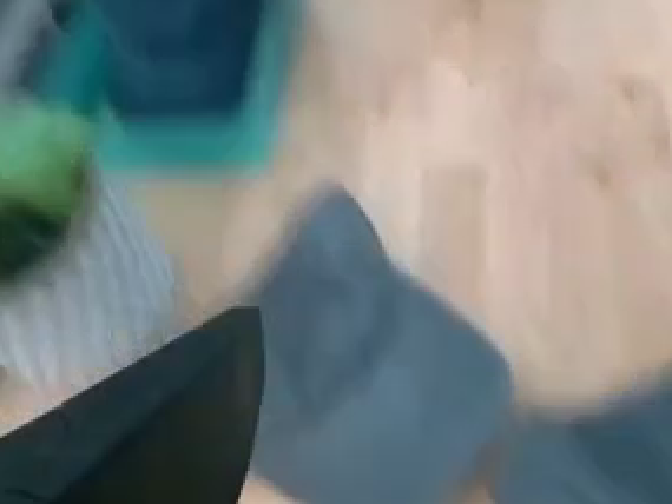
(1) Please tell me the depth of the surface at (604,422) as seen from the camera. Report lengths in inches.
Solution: It's 17.2 inches away.
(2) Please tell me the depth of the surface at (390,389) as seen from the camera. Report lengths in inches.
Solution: It's 17.8 inches away.
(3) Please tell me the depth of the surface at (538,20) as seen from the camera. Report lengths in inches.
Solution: It's 25.3 inches away.
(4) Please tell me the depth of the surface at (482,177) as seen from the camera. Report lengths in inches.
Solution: It's 22.4 inches away.
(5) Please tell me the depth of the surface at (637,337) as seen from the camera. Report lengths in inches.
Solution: It's 18.7 inches away.
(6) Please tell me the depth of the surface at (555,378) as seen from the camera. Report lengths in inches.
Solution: It's 18.7 inches away.
